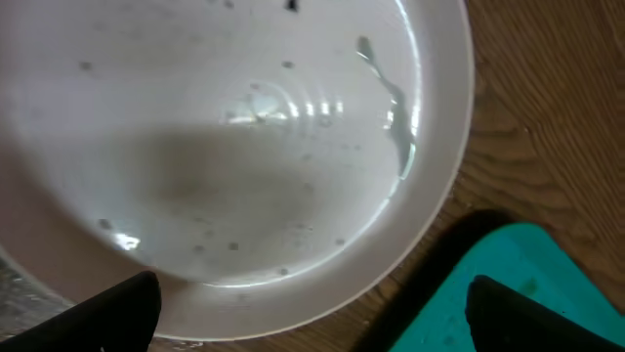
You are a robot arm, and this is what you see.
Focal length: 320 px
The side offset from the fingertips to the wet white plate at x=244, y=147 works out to 3.1cm left.
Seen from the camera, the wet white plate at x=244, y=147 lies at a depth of 14.5cm.
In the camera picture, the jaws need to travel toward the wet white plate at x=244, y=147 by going up.
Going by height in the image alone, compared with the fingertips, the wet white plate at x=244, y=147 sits higher.
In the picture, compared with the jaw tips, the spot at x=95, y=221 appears higher.
